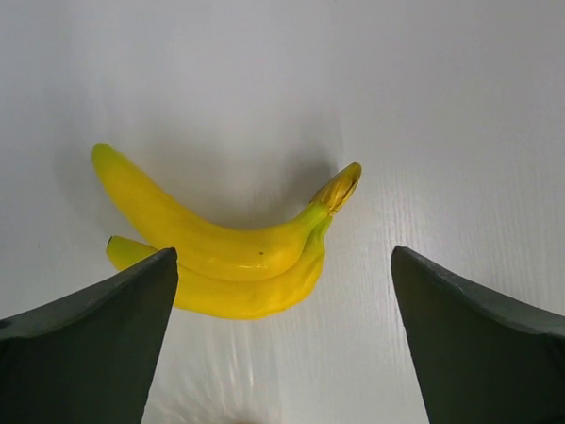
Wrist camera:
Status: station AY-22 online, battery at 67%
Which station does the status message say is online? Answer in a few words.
AY-22
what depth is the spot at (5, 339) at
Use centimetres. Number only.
6.2
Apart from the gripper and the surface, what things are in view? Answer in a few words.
Two joined yellow bananas, and a sliver of something brownish at the bottom edge
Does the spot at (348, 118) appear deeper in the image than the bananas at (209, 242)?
Yes.
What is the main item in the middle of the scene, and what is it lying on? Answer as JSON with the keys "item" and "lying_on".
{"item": "bananas", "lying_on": "pale grey surface"}
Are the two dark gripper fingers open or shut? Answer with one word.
Open
